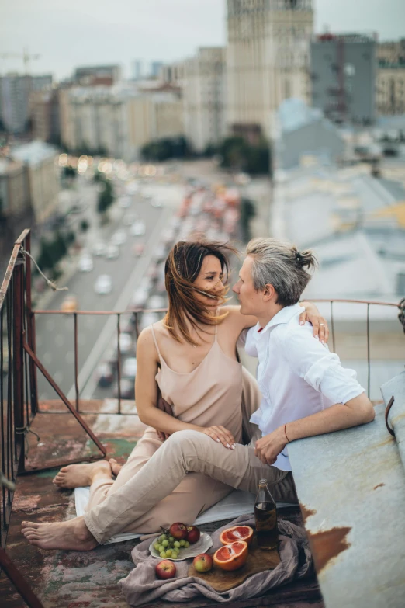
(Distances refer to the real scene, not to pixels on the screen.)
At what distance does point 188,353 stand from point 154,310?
0.96 m

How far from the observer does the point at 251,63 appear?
2520 inches

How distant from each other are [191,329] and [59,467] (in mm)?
884

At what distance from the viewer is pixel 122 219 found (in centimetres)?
4378

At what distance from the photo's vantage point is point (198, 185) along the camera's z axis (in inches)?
1992

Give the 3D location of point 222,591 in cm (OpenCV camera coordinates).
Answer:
(6, 81, 199)

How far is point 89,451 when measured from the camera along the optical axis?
302 centimetres

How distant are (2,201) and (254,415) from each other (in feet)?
111

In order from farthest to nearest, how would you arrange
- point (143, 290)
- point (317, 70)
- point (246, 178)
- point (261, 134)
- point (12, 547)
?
point (261, 134), point (246, 178), point (317, 70), point (143, 290), point (12, 547)

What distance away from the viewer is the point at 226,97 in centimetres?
6775

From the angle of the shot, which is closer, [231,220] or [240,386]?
[240,386]

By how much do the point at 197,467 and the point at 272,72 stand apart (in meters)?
61.2

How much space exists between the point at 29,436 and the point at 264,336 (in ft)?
4.63

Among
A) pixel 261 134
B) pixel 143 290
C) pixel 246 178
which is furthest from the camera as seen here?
pixel 261 134

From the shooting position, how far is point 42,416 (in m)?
3.38

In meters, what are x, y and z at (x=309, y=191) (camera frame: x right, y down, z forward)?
(2.83, -2.96, 18.58)

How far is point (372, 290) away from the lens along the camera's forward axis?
9391 mm

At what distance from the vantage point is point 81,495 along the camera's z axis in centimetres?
261

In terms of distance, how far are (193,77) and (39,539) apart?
231ft

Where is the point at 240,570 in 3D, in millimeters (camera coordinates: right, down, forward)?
(110, 781, 2072)

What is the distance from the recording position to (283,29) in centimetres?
6131

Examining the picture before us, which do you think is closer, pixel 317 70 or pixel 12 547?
pixel 12 547

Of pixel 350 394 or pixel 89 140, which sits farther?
pixel 89 140
